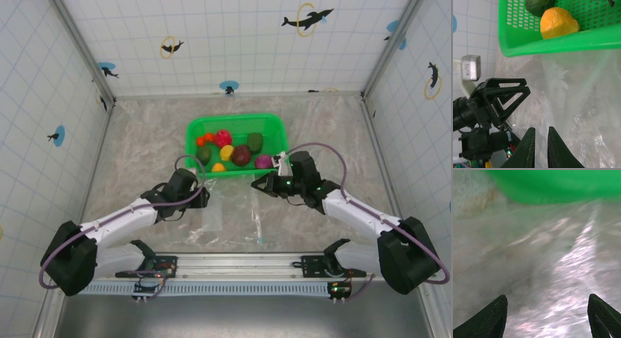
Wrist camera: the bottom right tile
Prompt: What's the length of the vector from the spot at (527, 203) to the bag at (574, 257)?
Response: 7.9 cm.

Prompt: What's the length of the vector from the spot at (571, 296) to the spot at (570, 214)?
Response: 9.3 cm.

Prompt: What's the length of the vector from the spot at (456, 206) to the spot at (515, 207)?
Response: 5.3 cm.

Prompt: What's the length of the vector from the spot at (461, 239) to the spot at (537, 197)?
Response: 8.7 cm.

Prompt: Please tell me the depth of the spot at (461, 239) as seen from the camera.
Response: 12.8 cm.

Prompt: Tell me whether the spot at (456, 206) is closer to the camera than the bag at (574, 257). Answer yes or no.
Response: Yes.

